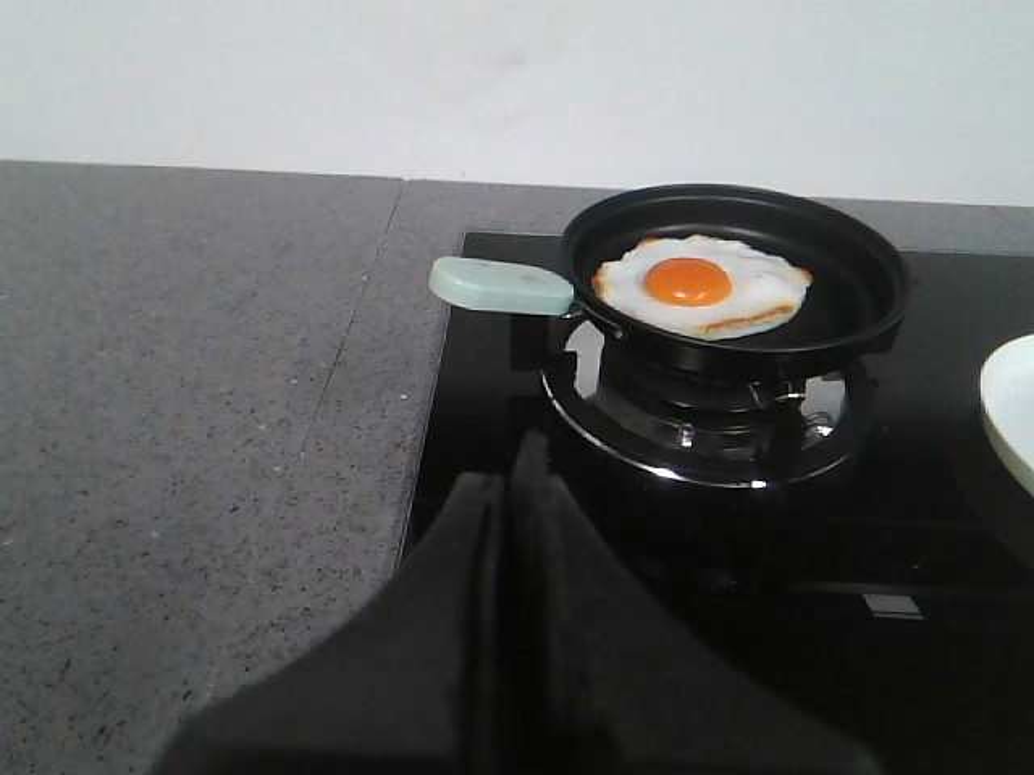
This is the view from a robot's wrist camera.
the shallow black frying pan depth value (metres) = 0.39
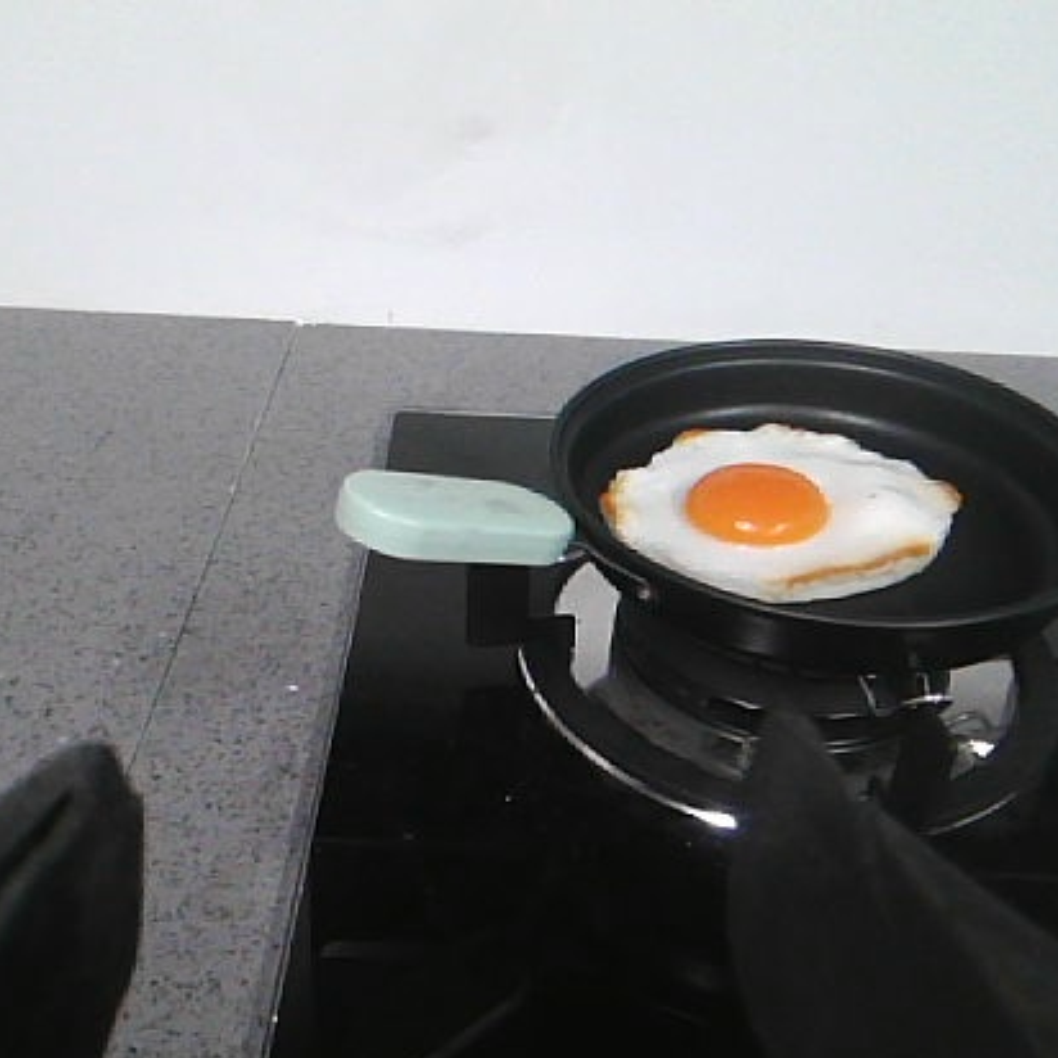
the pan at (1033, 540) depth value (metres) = 0.38
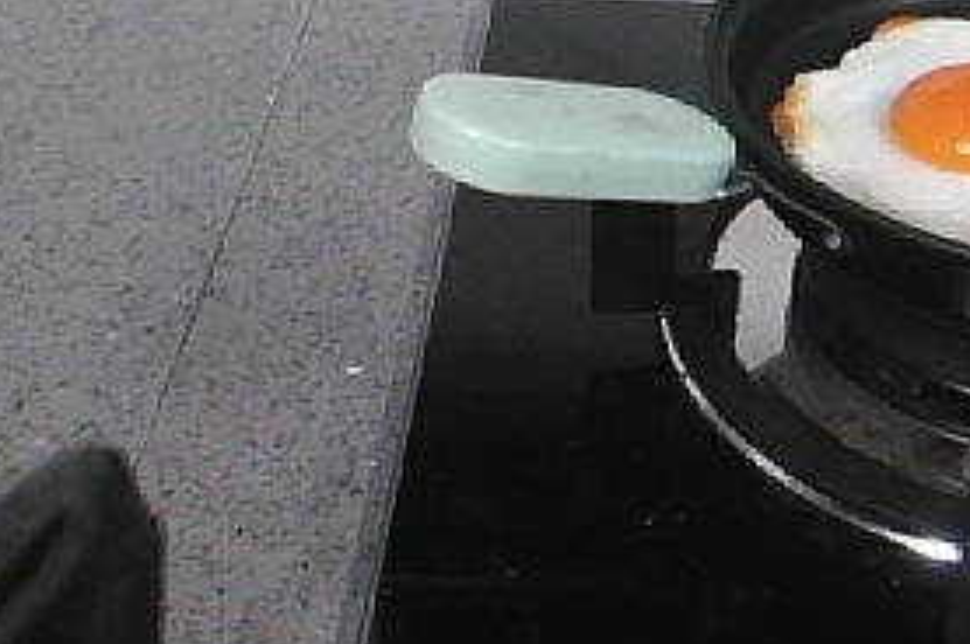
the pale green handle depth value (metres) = 0.30
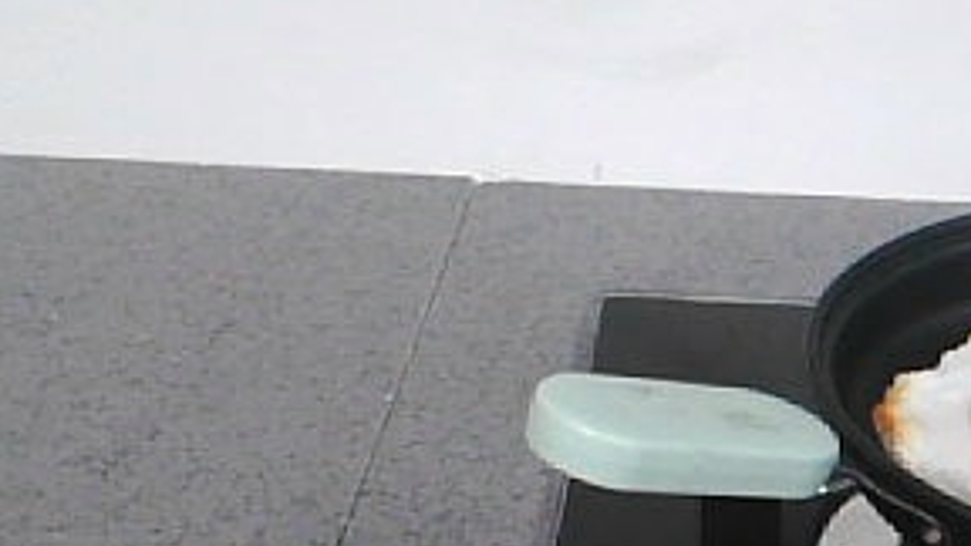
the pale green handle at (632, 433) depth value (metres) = 0.30
